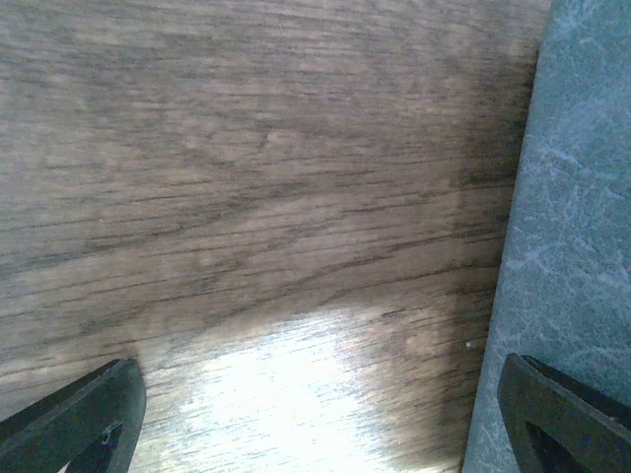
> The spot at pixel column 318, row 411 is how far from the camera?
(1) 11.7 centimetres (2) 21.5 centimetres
1
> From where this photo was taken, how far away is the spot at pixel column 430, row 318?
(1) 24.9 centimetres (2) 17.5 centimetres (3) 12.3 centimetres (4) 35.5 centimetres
3
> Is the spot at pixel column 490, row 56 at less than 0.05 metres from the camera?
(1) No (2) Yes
1
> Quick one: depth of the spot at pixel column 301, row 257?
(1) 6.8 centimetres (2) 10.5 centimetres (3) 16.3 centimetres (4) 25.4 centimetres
2
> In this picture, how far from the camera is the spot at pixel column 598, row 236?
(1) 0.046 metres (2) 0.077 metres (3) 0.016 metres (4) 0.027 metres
2
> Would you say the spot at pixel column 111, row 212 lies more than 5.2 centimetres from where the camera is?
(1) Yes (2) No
1
